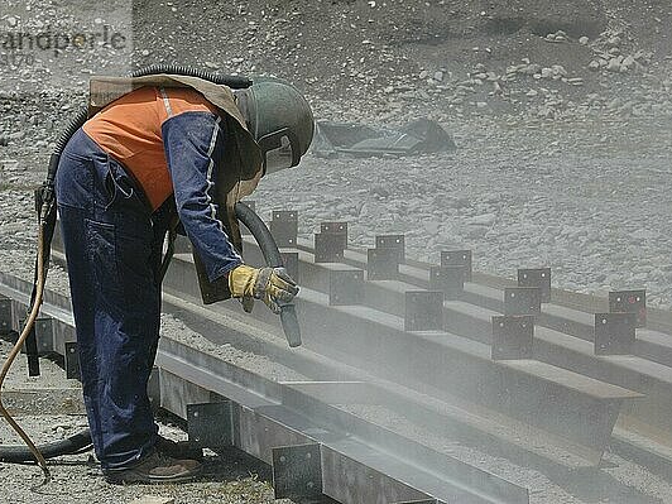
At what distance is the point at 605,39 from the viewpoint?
140ft

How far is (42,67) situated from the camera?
149 feet

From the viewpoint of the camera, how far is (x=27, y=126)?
131ft

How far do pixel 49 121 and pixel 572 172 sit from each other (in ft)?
51.8

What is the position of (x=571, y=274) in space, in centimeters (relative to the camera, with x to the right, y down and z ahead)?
(160, 15, 1665)

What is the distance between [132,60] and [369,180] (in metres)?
20.1

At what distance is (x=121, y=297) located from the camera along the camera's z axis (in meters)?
9.03

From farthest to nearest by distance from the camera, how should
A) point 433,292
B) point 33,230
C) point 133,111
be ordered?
point 33,230 > point 433,292 > point 133,111

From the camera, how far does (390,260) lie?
48.5ft

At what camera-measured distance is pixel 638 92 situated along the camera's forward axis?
38.2 m

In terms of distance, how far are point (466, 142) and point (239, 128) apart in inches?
969

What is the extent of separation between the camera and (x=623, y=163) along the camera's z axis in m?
27.6

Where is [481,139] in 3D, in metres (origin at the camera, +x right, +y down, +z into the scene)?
(1.99, -1.53, 33.36)

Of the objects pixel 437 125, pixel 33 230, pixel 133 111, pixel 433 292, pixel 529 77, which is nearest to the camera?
pixel 133 111

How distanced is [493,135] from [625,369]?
2367 cm

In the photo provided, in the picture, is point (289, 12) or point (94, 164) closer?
point (94, 164)

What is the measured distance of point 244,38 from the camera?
4605 cm

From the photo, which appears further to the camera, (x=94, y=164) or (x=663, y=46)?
(x=663, y=46)

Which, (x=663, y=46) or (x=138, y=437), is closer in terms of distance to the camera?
(x=138, y=437)

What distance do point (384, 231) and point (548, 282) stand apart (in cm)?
732

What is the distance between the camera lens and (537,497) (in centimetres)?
923

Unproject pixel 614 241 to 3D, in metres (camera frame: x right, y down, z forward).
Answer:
(2.07, -0.08, 18.22)

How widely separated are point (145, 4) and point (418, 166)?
2099cm
